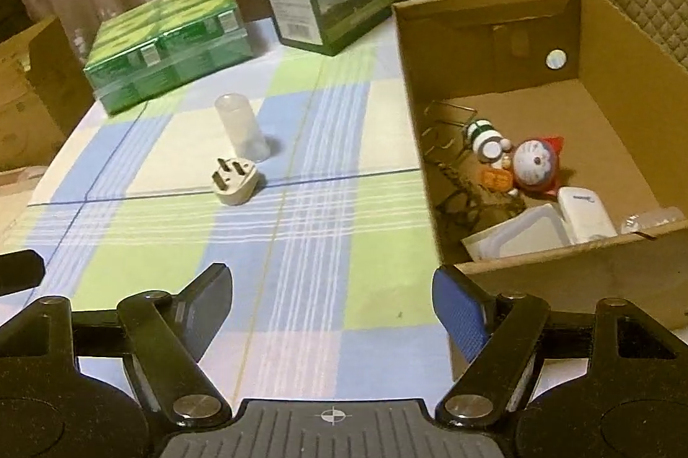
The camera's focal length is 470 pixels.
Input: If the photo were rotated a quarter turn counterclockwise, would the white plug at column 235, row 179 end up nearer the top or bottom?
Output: Bottom.
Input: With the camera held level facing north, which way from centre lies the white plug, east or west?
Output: West.
